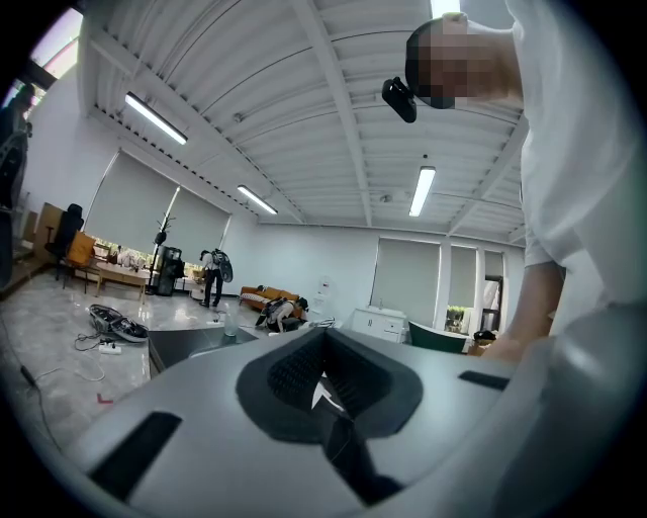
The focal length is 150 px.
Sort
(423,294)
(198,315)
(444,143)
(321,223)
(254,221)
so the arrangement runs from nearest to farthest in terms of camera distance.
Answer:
(444,143), (198,315), (423,294), (321,223), (254,221)

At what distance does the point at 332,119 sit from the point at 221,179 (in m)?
3.06

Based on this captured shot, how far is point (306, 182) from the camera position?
283.7 centimetres

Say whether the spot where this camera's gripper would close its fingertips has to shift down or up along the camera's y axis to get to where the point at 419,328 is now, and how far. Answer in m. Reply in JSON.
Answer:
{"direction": "down", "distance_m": 1.285}

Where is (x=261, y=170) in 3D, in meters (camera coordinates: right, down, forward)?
(-1.205, -1.684, 2.631)

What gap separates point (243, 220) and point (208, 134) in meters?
3.38

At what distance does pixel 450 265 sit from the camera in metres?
3.08

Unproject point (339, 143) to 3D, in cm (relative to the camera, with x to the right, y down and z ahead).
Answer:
(21.8, -154.5, 179.1)

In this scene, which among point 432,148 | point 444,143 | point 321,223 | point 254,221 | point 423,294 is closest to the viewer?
point 444,143

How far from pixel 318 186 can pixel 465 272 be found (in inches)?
157.76

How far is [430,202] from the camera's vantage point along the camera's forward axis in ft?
8.21

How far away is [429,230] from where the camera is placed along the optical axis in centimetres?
321.6

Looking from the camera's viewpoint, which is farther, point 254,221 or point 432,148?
point 254,221

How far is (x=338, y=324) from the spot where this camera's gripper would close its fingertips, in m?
2.87

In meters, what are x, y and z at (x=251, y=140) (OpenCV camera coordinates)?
(-1.109, -1.802, 1.891)

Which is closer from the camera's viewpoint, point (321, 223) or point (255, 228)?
point (321, 223)

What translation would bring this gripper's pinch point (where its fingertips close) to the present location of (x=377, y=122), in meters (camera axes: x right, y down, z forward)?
(0.615, -1.588, 1.252)

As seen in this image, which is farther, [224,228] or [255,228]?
[255,228]

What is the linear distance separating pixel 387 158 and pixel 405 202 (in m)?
1.21

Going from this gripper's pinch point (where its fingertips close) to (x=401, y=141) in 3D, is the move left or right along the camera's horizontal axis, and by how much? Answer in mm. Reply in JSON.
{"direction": "right", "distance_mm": 967}

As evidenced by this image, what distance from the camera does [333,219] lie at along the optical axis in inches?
163.58

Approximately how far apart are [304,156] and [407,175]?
1647mm

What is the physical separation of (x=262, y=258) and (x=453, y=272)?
17.895ft

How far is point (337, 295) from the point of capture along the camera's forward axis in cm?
378.0

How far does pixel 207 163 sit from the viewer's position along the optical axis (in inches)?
98.29

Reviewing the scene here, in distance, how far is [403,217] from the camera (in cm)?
329.9

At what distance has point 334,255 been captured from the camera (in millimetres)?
4057
